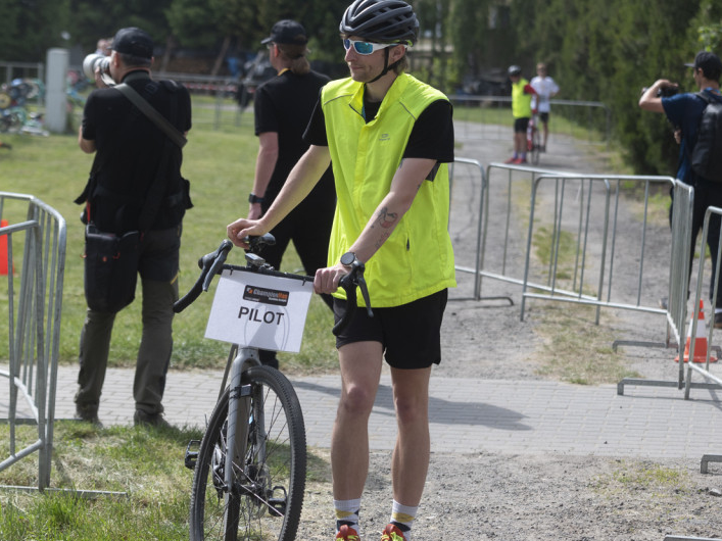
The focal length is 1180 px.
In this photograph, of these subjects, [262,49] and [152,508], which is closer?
[152,508]

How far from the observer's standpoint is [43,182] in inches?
735

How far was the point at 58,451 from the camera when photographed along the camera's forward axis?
5675 mm

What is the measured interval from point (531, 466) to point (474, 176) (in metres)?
18.1

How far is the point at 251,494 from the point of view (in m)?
4.00

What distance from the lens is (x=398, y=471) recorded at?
428cm

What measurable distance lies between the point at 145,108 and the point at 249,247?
171 centimetres

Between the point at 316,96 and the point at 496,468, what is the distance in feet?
7.79

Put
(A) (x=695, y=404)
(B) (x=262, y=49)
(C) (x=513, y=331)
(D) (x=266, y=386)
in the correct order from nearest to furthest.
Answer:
(D) (x=266, y=386) < (A) (x=695, y=404) < (C) (x=513, y=331) < (B) (x=262, y=49)

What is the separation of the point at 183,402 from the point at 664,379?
3154 mm

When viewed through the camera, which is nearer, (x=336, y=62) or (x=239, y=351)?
(x=239, y=351)

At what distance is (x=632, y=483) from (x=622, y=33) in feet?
57.0

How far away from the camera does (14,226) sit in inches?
194

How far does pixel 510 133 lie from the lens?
34.3 m

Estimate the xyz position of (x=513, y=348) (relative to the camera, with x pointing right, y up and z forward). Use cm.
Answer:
(110, -56, 859)

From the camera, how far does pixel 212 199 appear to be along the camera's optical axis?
17.5 m

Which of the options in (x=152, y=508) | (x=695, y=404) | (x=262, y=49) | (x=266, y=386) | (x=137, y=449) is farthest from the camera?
(x=262, y=49)

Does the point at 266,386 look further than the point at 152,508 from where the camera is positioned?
No

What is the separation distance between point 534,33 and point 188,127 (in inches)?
1653

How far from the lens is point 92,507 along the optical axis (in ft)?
16.0

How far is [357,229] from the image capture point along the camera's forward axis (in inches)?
162

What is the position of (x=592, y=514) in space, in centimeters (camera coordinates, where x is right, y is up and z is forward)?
(98, -103, 502)

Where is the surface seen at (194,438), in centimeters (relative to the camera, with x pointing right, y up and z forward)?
(-83, -84, 586)
